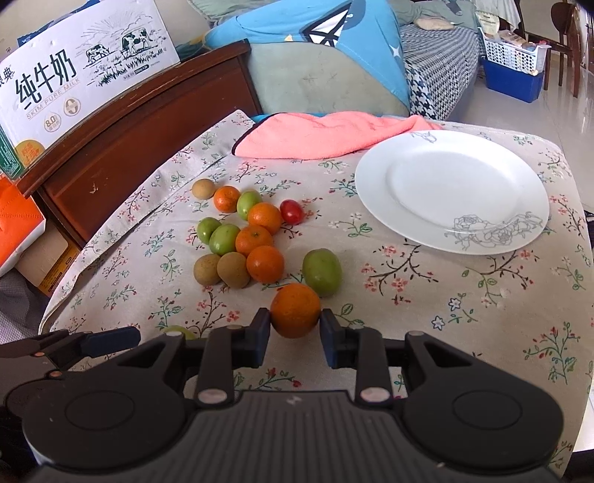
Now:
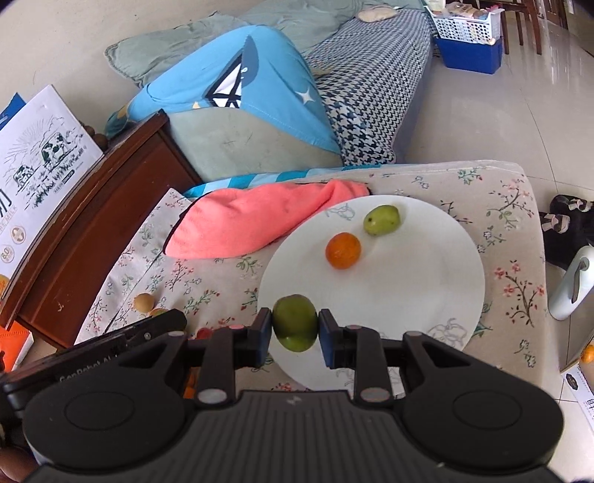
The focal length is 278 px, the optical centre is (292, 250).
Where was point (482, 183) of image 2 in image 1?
[532, 146]
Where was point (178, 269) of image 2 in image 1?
[245, 167]
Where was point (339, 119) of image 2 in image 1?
[411, 84]
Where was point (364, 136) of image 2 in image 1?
[427, 106]
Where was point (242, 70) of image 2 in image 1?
[348, 15]
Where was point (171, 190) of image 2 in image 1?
[238, 111]
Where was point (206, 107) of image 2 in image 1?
[299, 41]
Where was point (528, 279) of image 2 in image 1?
[574, 209]
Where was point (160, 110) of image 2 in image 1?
[245, 40]
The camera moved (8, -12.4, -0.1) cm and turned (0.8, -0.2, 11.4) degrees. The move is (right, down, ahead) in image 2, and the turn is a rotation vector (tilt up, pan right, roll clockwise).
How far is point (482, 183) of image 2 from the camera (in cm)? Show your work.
In image 1: (532, 146)
Lens distortion: too large to triangulate
Estimated depth ≈ 25.0 cm
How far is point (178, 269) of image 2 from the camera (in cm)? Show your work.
In image 1: (245, 167)
Lens distortion: too large to triangulate
Estimated depth ≈ 37.8 cm
